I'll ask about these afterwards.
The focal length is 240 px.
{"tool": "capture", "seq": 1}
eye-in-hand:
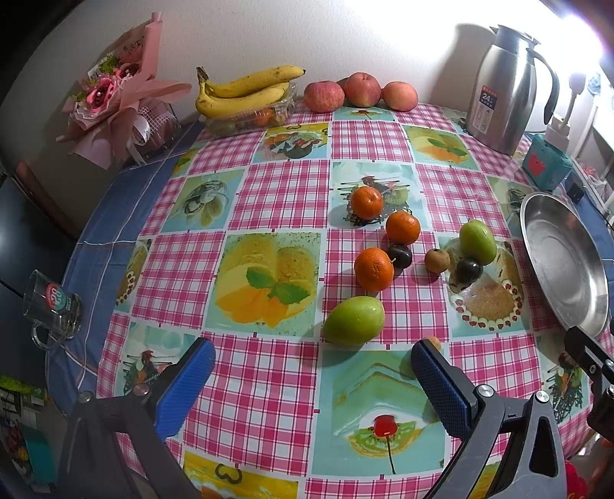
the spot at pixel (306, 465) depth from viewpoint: 14.5 cm
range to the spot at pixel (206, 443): 15.7 cm
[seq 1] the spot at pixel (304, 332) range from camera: 20.7 cm
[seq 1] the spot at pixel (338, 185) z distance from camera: 28.5 cm
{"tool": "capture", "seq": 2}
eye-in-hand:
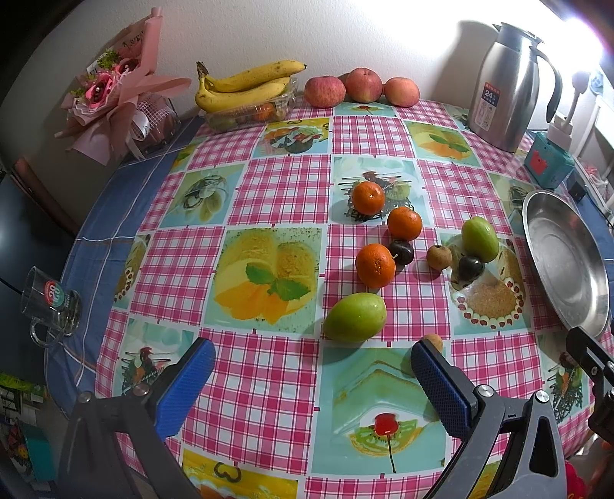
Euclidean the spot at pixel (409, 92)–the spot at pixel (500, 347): 44.2 cm
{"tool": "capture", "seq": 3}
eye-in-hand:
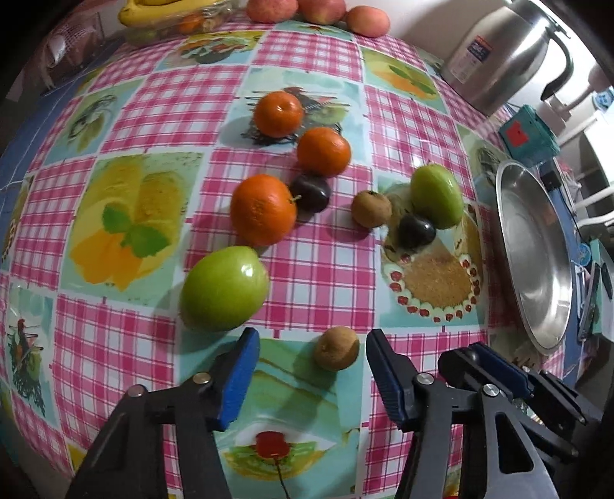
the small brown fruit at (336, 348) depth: 11.9 cm
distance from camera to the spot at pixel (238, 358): 8.3 cm
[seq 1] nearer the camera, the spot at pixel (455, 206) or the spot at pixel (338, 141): The spot at pixel (455, 206)
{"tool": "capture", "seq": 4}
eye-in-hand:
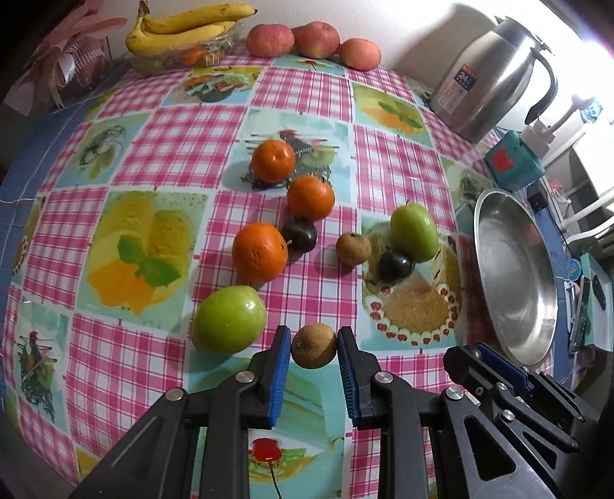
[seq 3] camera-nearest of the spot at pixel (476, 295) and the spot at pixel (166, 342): The spot at pixel (166, 342)
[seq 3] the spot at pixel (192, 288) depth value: 9.9 cm
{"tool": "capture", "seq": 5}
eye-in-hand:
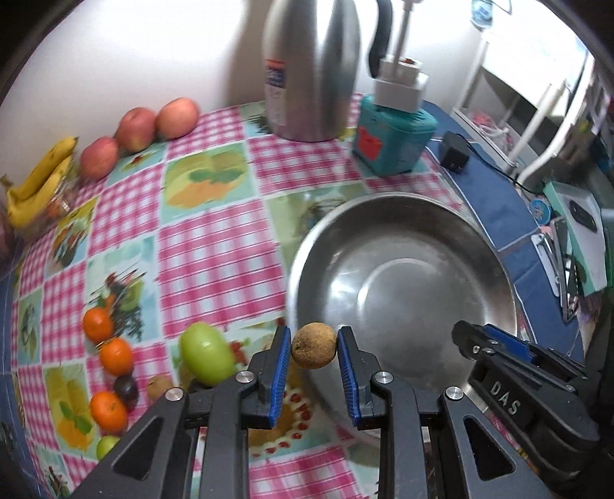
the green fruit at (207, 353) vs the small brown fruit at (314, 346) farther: The green fruit
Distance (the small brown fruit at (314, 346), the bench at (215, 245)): 15.3 cm
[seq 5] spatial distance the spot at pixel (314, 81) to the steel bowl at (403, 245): 21.5 cm
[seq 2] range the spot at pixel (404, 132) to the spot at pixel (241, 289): 33.7 cm
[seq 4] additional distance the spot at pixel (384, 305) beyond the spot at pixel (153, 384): 5.4 cm
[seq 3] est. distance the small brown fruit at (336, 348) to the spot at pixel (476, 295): 14.0 cm
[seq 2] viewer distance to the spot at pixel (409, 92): 32.4 cm
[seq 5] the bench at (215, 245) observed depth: 21.4 cm
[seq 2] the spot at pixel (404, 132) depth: 31.2 cm
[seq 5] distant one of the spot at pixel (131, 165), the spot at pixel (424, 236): The spot at pixel (131, 165)
